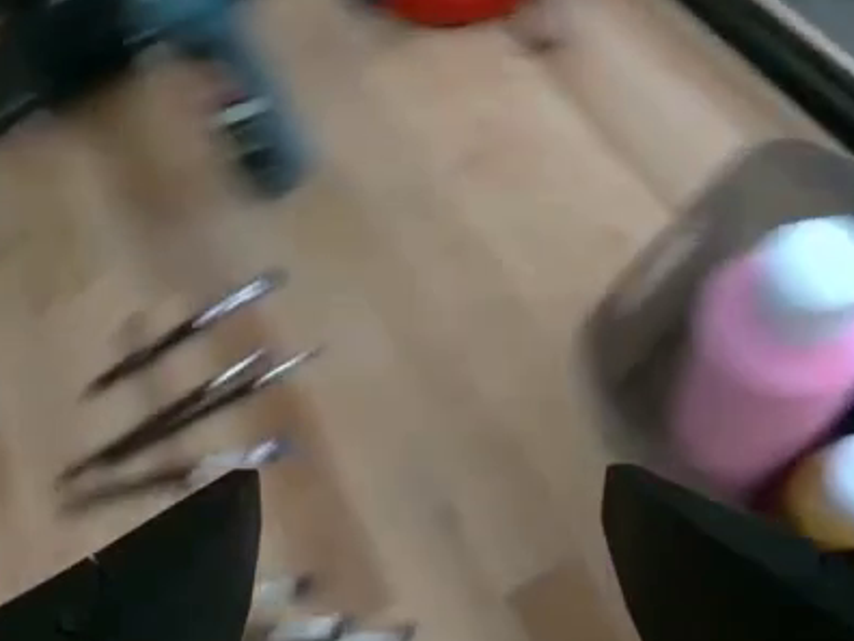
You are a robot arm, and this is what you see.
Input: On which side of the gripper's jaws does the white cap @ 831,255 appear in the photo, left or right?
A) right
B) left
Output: A
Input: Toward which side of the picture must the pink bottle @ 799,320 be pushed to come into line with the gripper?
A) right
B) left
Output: B
